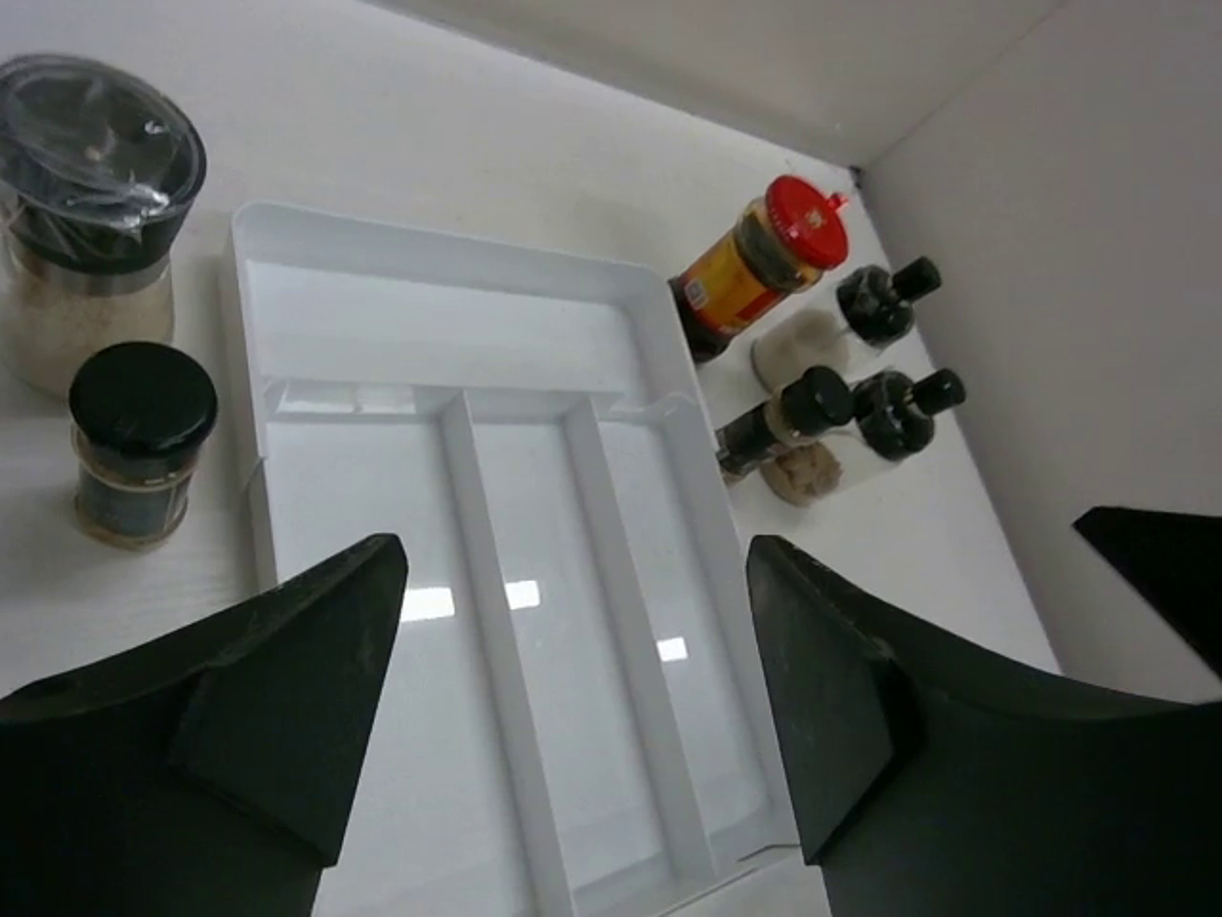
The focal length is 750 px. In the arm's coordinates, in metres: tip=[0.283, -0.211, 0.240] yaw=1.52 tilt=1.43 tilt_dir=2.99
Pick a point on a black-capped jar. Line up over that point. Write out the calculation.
Black-capped jar: at (142, 400)
Going straight down, the gripper lands at: (295, 729)
Error right in the picture ≈ -0.087 m
Error up in the picture ≈ 0.075 m
Picture right, in the arm's axes = (cos(yaw), sin(yaw)) = (cos(1.52), sin(1.52)) = (0.051, 0.999)
Picture up, in the arm's axes = (-sin(yaw), cos(yaw)) = (-0.999, 0.051)
Move = error right × picture right + error up × picture up = -0.087 × (0.051, 0.999) + 0.075 × (-0.999, 0.051) = (-0.079, -0.083) m
New position = tip + move = (0.283, -0.211) + (-0.079, -0.083) = (0.204, -0.294) m
Distance to move = √((-0.079)² + (-0.083)²) = 0.115 m
Already lined up (within 0.02 m)? 0.115 ≥ 0.02, so no
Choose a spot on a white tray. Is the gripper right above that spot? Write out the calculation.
White tray: at (485, 402)
Going straight down, the gripper lands at: (295, 729)
Error right in the picture ≈ 0.059 m
Error up in the picture ≈ 0.172 m
Picture right, in the arm's axes = (cos(yaw), sin(yaw)) = (cos(1.52), sin(1.52)) = (0.051, 0.999)
Picture up, in the arm's axes = (-sin(yaw), cos(yaw)) = (-0.999, 0.051)
Move = error right × picture right + error up × picture up = 0.059 × (0.051, 0.999) + 0.172 × (-0.999, 0.051) = (-0.169, 0.068) m
New position = tip + move = (0.283, -0.211) + (-0.169, 0.068) = (0.114, -0.143) m
Distance to move = √((-0.169)² + 0.068²) = 0.182 m
Lined up (within 0.02 m)? 0.182 ≥ 0.02, so no
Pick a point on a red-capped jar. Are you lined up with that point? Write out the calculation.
Red-capped jar: at (787, 237)
Going straight down, the gripper lands at: (295, 729)
Error right in the picture ≈ 0.193 m
Error up in the picture ≈ 0.275 m
Picture right, in the arm's axes = (cos(yaw), sin(yaw)) = (cos(1.52), sin(1.52)) = (0.051, 0.999)
Picture up, in the arm's axes = (-sin(yaw), cos(yaw)) = (-0.999, 0.051)
Move = error right × picture right + error up × picture up = 0.193 × (0.051, 0.999) + 0.275 × (-0.999, 0.051) = (-0.265, 0.207) m
New position = tip + move = (0.283, -0.211) + (-0.265, 0.207) = (0.018, -0.004) m
Distance to move = √((-0.265)² + 0.207²) = 0.336 m
Lined up (within 0.02 m)? 0.336 ≥ 0.02, so no
